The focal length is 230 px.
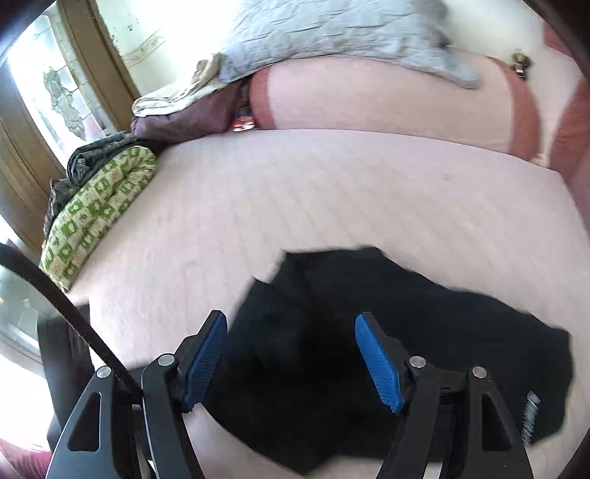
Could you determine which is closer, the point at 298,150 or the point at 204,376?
the point at 204,376

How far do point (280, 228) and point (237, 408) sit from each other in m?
0.241

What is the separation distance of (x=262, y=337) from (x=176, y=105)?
2.427ft

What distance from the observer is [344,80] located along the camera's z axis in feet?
1.446

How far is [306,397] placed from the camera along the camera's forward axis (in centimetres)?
16.6

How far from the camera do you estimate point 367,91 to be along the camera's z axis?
43.1cm

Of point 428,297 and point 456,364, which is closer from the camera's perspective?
point 456,364

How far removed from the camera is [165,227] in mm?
409

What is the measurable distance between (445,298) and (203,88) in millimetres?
770

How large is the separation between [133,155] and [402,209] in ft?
2.245

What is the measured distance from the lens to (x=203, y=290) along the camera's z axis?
0.294 meters

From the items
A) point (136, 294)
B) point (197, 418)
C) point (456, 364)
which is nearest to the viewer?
point (456, 364)

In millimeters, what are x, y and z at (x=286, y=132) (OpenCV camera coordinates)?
(-22, -280, 557)

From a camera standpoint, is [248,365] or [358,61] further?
[358,61]

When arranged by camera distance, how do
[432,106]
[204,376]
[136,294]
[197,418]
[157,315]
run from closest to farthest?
[204,376], [197,418], [157,315], [136,294], [432,106]

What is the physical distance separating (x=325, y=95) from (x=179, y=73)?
3.120 feet

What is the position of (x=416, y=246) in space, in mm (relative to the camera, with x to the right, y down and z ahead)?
(151, 7, 261)

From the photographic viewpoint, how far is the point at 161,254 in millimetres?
363

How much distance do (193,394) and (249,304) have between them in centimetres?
18.6

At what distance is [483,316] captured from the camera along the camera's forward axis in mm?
157

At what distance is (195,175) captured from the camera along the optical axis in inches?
20.27

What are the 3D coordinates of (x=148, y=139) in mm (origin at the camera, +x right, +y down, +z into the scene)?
(-536, -379, 666)

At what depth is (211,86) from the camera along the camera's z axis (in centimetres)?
55.9
